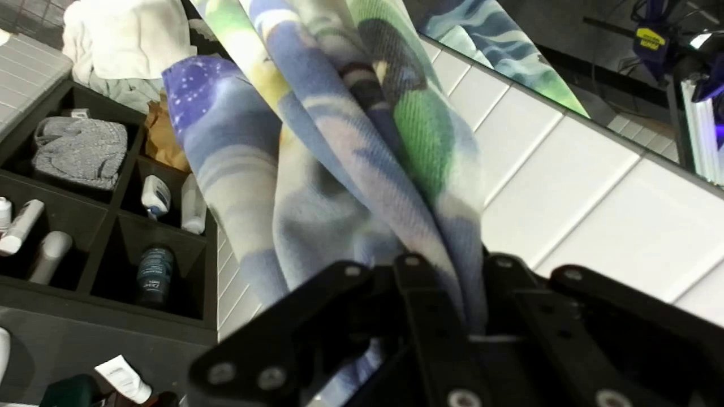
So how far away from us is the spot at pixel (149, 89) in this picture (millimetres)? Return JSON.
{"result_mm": 1270}
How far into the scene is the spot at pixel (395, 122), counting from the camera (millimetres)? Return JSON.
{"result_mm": 152}
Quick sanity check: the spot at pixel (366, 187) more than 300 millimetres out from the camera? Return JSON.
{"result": false}
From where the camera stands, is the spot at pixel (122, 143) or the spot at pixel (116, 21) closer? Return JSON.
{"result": "spot at pixel (122, 143)"}
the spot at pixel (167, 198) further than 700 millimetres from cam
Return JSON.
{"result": true}
